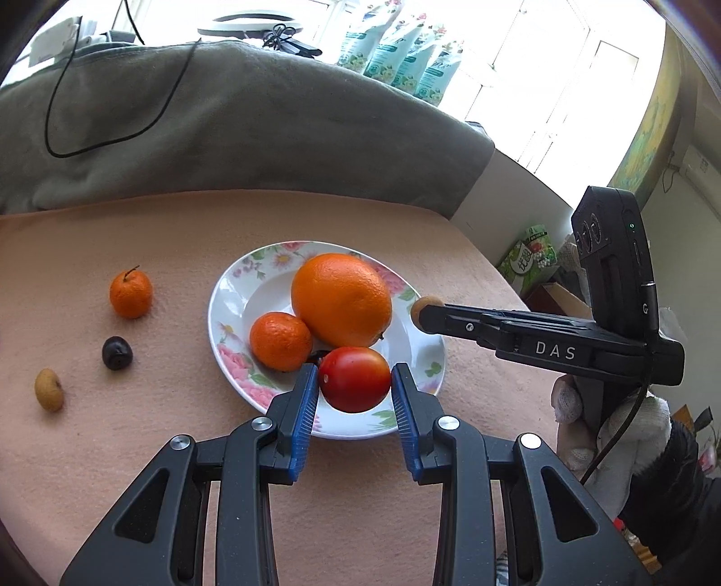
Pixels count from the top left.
Query: For this image, is the camera closer to the surface at (554, 425) or not, when compared with the surface at (475, 473)? Write 1 for yes and 0 for no.
Result: 0
Query: how far past the surface at (337, 291) is the surface at (264, 193), depth-wise
In m, please.
Result: 0.144 meters
Query: Determine whether the surface at (554, 132) is positioned farther from the camera than the surface at (316, 77). Write 1 for yes and 0 for no.
Result: 1
Query: Distance of the surface at (187, 216) from the lens? In m, please.
Result: 0.254 meters
Query: Any idea how far the surface at (264, 193) is from the surface at (475, 473)? In m, please.
Result: 0.348 meters
